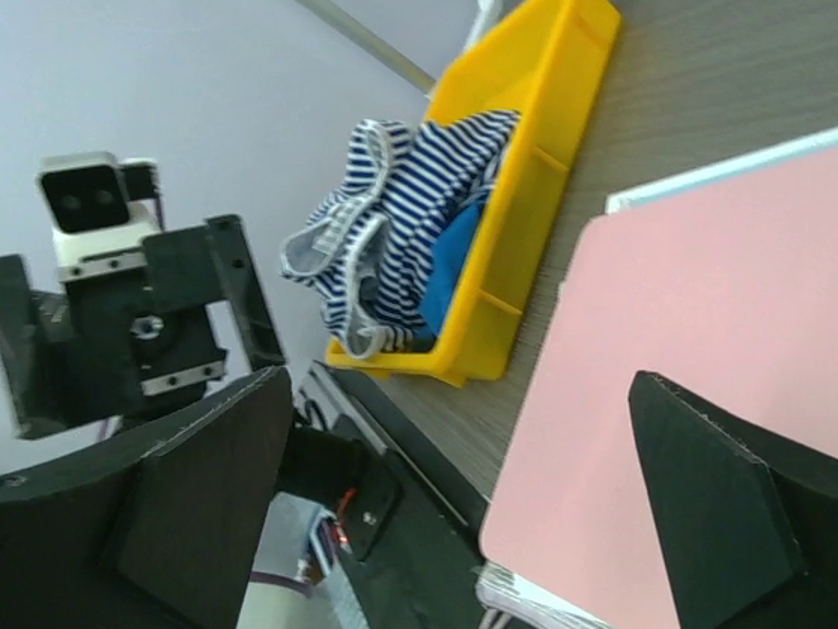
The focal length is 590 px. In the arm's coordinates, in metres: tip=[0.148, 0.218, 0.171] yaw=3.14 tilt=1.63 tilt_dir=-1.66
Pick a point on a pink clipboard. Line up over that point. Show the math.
Pink clipboard: pixel (783, 288)
Going straight down, the gripper lands at: (771, 533)
Offset right in the picture ≈ 0.044 m
Offset up in the picture ≈ 0.089 m
Picture right, in the arm's axes = (cos(yaw), sin(yaw)) = (cos(3.14), sin(3.14)) = (-1.000, 0.002)
Picture up, in the arm's axes = (-sin(yaw), cos(yaw)) = (-0.002, -1.000)
Move = offset right · picture right + offset up · picture up = 0.044 · (-1.000, 0.002) + 0.089 · (-0.002, -1.000) = (-0.044, -0.089) m
Goal = tip + move = (0.148, 0.218) + (-0.044, -0.089) = (0.104, 0.129) m
Distance to move = √((-0.044)² + (-0.089)²) = 0.099 m
Lined up before the move (within 0.02 m)? 0.099 ≥ 0.02, so no
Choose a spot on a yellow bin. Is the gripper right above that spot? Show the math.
Yellow bin: pixel (564, 60)
Going straight down, the gripper lands at: (771, 533)
Offset right in the picture ≈ -0.002 m
Offset up in the picture ≈ 0.378 m
Picture right, in the arm's axes = (cos(yaw), sin(yaw)) = (cos(3.14), sin(3.14)) = (-1.000, 0.002)
Picture up, in the arm's axes = (-sin(yaw), cos(yaw)) = (-0.002, -1.000)
Move = offset right · picture right + offset up · picture up = -0.002 · (-1.000, 0.002) + 0.378 · (-0.002, -1.000) = (0.001, -0.378) m
Goal = tip + move = (0.148, 0.218) + (0.001, -0.378) = (0.149, -0.160) m
Distance to move = √(0.001² + (-0.378)²) = 0.378 m
Lined up (within 0.02 m)? 0.378 ≥ 0.02, so no
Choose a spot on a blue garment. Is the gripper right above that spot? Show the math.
Blue garment: pixel (361, 253)
Going straight down, the gripper lands at: (771, 533)
Offset right in the picture ≈ -0.194 m
Offset up in the picture ≈ 0.285 m
Picture right, in the arm's axes = (cos(yaw), sin(yaw)) = (cos(3.14), sin(3.14)) = (-1.000, 0.002)
Picture up, in the arm's axes = (-sin(yaw), cos(yaw)) = (-0.002, -1.000)
Move = offset right · picture right + offset up · picture up = -0.194 · (-1.000, 0.002) + 0.285 · (-0.002, -1.000) = (0.193, -0.285) m
Goal = tip + move = (0.148, 0.218) + (0.193, -0.285) = (0.341, -0.067) m
Distance to move = √(0.193² + (-0.285)²) = 0.344 m
Lined up (within 0.02 m)? 0.344 ≥ 0.02, so no
